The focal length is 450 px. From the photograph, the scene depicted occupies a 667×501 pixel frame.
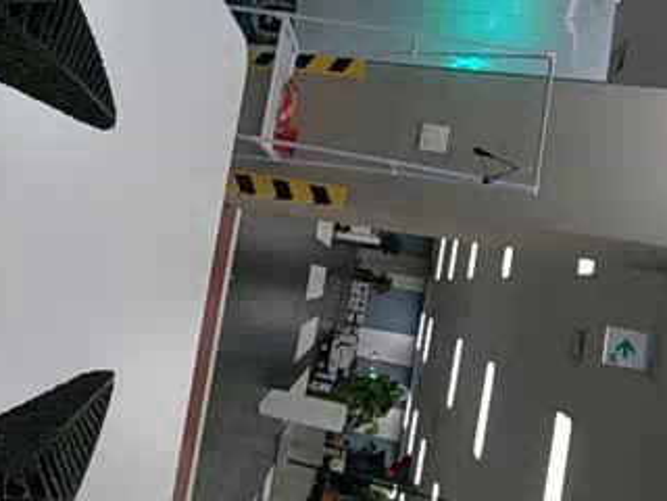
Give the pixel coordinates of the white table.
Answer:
(65,251)

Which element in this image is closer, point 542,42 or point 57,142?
point 57,142

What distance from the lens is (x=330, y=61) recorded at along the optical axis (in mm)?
2172

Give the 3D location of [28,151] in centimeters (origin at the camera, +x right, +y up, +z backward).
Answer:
(-18.8, 6.1, -26.2)

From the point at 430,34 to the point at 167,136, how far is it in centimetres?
201.8

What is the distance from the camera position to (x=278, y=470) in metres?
6.17

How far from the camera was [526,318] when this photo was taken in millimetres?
5229

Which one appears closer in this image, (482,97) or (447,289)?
(482,97)

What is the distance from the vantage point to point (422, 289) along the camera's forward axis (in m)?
13.92

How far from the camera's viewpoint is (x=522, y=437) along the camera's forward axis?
185.92 inches

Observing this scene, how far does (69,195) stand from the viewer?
30.5 centimetres

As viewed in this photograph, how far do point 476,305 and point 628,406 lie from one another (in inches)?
186.57

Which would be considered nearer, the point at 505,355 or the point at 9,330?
the point at 9,330

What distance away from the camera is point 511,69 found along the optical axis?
210.7 centimetres

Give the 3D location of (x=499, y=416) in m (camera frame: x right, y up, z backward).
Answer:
(1.979, -1.997, -5.587)

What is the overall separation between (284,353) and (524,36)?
4.55 m

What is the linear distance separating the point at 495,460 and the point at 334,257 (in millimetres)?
4753

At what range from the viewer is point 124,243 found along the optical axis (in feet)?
1.25
